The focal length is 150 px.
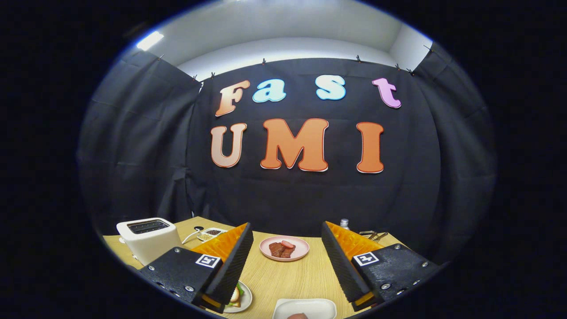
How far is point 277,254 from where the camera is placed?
0.427 metres

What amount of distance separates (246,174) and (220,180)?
0.219 metres

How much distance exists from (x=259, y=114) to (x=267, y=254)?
0.854 m

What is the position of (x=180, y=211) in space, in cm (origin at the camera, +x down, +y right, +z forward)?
(41.8, -84.1, 86.1)

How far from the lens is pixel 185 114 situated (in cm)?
94.9

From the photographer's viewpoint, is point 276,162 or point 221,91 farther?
point 221,91

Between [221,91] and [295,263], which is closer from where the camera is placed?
[295,263]

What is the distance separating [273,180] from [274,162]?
0.359 ft

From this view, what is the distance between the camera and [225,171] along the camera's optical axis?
2.937 feet

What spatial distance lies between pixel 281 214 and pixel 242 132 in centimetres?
61.2

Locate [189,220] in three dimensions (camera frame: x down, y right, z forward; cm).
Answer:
(37.6, -57.7, 65.4)

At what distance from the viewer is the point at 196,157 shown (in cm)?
97.9

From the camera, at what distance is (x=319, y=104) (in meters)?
0.759

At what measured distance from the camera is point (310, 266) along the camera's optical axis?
1.215ft

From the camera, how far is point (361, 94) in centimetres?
70.0

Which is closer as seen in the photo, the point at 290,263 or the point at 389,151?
the point at 290,263

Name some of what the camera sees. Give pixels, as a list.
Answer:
- wooden table (283, 279)

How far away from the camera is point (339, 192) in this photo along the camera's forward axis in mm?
707
